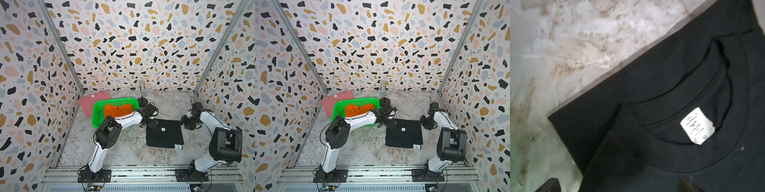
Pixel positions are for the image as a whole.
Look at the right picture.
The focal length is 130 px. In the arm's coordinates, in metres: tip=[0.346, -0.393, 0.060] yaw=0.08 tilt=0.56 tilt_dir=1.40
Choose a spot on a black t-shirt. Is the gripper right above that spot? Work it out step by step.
Black t-shirt: pixel (696, 80)
Going straight down, the gripper lands at: (615, 169)
Offset right in the image ≈ 0.091 m
Offset up in the image ≈ 0.082 m
Image right, in the arm's axes = (cos(yaw), sin(yaw)) = (cos(0.08), sin(0.08)) = (0.997, 0.080)
Image up, in the arm's axes = (-sin(yaw), cos(yaw)) = (-0.080, 0.997)
Move = offset right * image right + offset up * image up = 0.091 * (0.997, 0.080) + 0.082 * (-0.080, 0.997) = (0.084, 0.089) m
Target = tip + move = (0.346, -0.393) + (0.084, 0.089) = (0.430, -0.304) m
Distance to move = sqrt(0.084^2 + 0.089^2) = 0.122 m
Lined up (within 0.02 m)? 0.122 >= 0.02, so no
